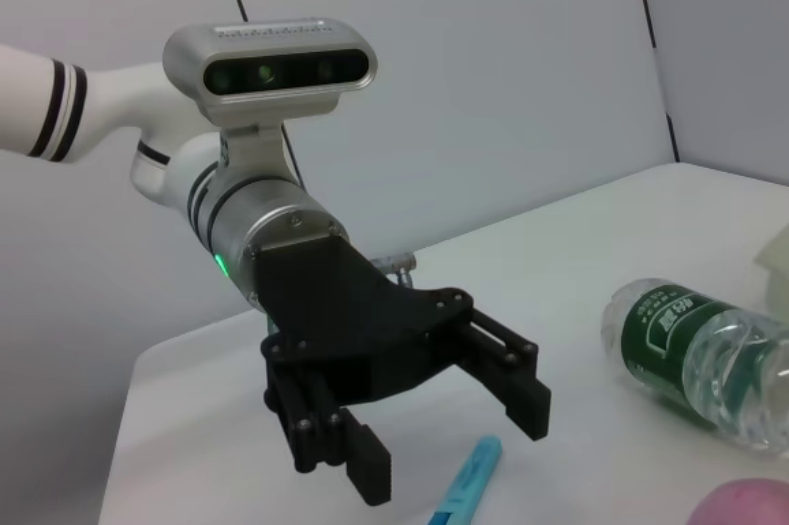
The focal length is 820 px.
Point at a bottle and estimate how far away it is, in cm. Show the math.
Location: (729, 363)
Endpoints: (719, 427), (773, 319)
Apparent span = √((773 − 719)² + (427 − 319)²) = 121 px
True span ≈ 5.9 cm
Distance from the camera = focal length × true span / apparent span = 820 × 5.9 / 121 = 40.0 cm
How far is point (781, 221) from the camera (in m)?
0.67
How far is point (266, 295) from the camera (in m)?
0.35
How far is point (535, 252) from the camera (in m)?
0.75
